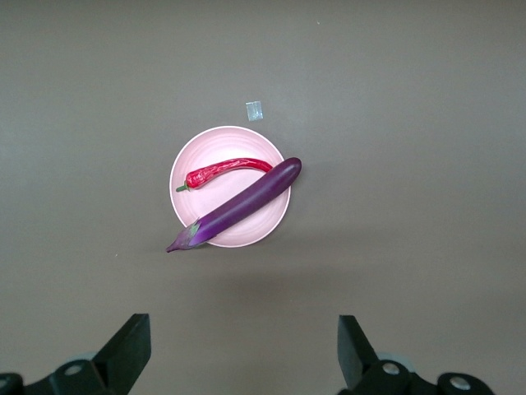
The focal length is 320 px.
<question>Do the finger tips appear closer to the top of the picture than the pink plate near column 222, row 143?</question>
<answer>No.</answer>
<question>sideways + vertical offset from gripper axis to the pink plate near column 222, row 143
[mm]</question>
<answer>Left 62 millimeters, then up 125 millimeters.</answer>
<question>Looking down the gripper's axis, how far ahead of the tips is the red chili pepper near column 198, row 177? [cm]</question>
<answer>36.5 centimeters.</answer>
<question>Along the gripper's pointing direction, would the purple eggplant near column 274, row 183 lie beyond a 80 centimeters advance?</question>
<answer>No.</answer>
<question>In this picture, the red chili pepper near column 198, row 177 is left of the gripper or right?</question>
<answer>Left.</answer>
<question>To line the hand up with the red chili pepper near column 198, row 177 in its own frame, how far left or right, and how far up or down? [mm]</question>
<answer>Left 100 millimeters, then up 69 millimeters.</answer>
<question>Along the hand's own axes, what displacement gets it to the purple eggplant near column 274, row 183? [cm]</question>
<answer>Right 2.4 centimeters, then up 6.1 centimeters, then forward 33.4 centimeters.</answer>
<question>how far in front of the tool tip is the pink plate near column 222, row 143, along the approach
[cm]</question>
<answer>37.3 centimeters.</answer>
